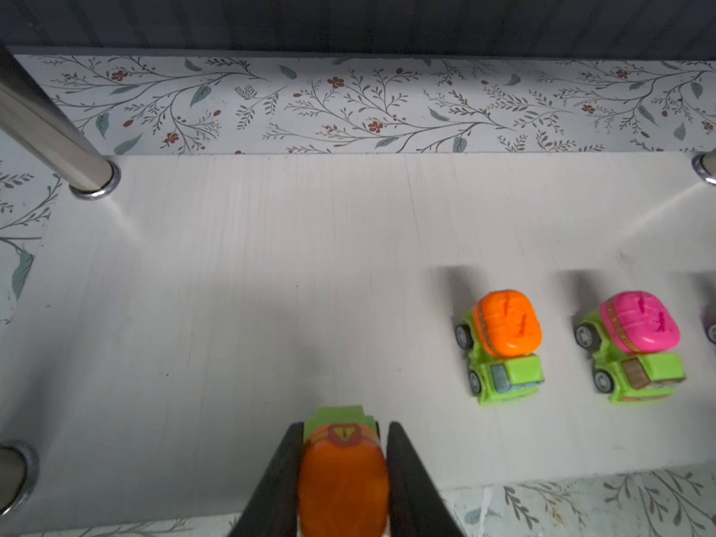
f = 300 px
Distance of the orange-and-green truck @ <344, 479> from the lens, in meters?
Roughly 0.073 meters from the viewpoint.

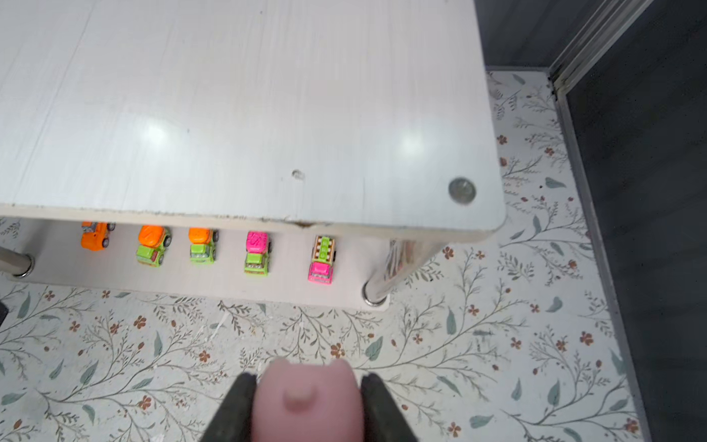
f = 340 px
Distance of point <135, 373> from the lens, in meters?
Roughly 0.434 meters from the viewpoint.

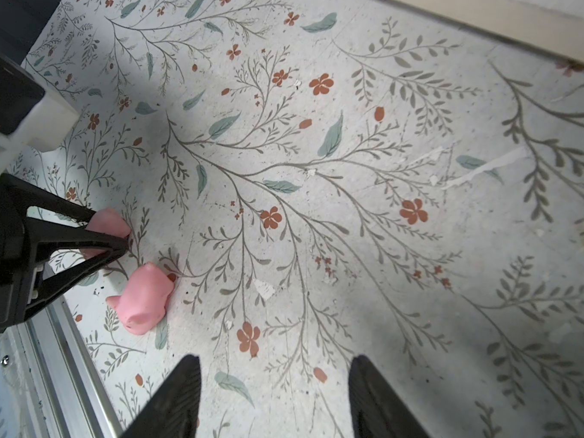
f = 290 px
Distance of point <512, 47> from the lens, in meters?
Roughly 0.164 meters from the viewpoint.

